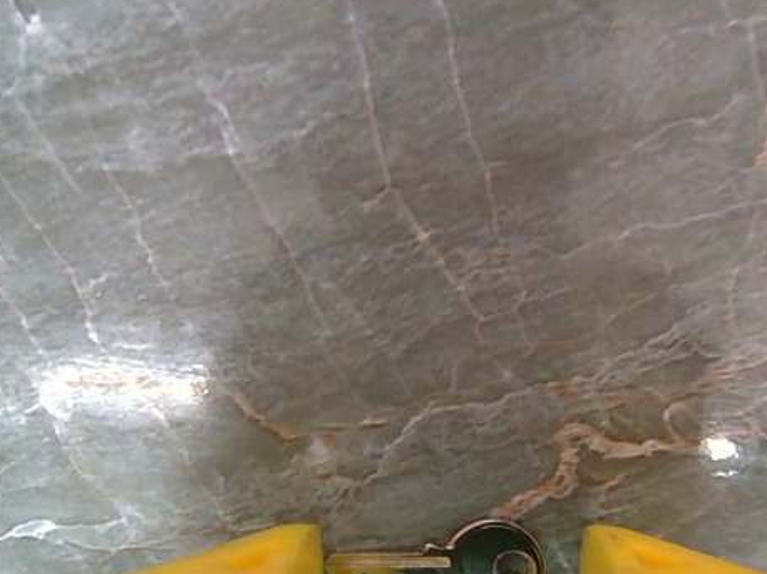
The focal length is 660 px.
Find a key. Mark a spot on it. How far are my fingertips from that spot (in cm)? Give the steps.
Where the fingertips would meet: at (453, 555), depth ≈ 9.3 cm
Key: at (471, 566), depth ≈ 9.1 cm
Forward = object depth - fingertip depth = 9.1 - 9.3 = -0.2 cm
Right of the fingertips ≈ 0.3 cm
Down from the fingertips ≈ 0.1 cm
Total distance = √(forward² + right² + down²) = √((-0.2)² + 0.3² + 0.1²) = 0.4 cm
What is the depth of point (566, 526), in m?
0.091
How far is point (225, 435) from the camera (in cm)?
8.7
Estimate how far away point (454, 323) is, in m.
0.081
